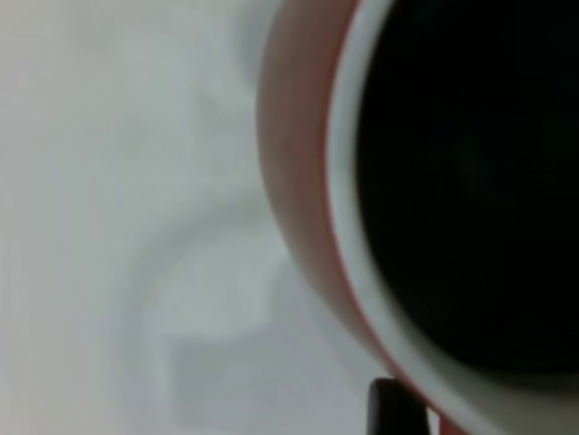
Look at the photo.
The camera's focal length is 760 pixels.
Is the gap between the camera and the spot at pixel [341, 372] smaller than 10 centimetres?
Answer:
No
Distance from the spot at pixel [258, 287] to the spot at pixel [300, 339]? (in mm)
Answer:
18 millimetres or so.
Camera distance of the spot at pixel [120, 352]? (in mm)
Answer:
It's roughly 195 millimetres from the lens.
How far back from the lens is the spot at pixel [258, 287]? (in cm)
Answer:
It's 19.4 centimetres away.
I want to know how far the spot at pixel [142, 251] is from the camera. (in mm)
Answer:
The depth is 190 millimetres.
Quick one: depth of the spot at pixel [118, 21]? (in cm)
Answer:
Looks like 18.0 centimetres.
